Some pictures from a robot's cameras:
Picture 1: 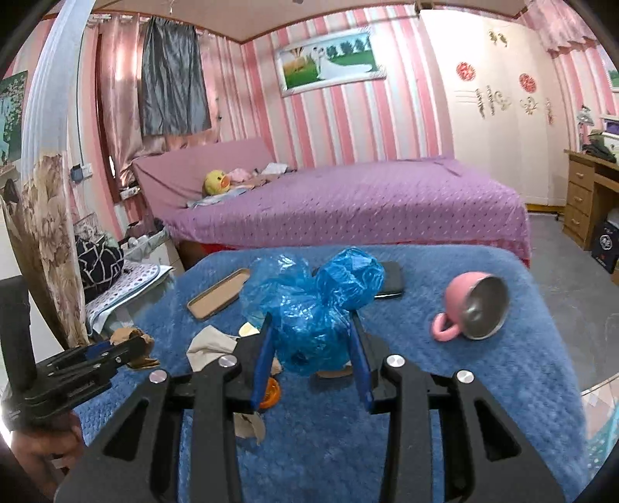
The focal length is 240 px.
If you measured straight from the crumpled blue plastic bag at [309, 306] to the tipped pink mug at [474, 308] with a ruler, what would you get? ~25.9 centimeters
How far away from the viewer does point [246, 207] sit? ~127.6 centimeters
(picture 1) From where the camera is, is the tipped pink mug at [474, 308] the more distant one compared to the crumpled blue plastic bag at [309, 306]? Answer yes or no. Yes
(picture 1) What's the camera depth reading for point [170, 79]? ~134.1 centimeters
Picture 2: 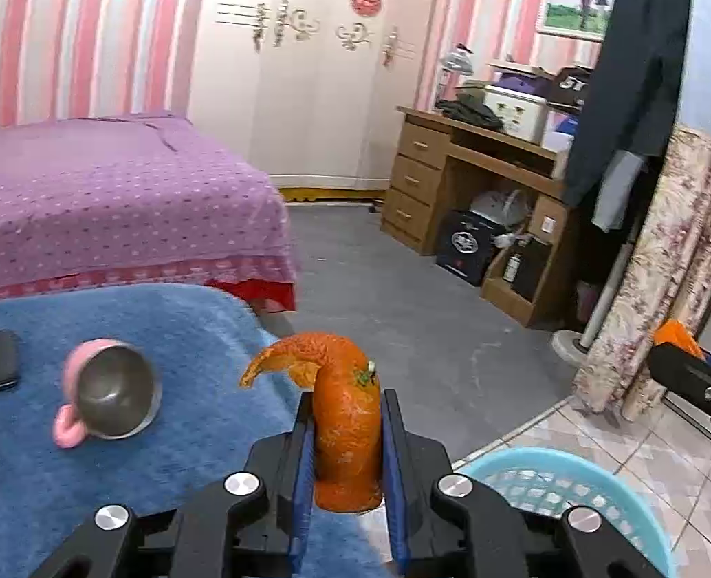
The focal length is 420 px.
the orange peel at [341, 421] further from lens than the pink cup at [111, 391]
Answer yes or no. No
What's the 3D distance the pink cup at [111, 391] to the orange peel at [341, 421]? ~30.4 centimeters
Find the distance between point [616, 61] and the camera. ~107.8 centimeters
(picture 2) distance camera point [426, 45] ~260.8 centimeters
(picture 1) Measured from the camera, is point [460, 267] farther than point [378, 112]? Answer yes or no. No
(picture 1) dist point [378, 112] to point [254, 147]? ~157.8 centimeters
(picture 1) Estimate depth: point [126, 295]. ~60.3 centimeters
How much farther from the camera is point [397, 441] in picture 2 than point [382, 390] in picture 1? 2.6 centimeters
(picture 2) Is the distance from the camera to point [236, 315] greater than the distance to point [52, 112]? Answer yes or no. No
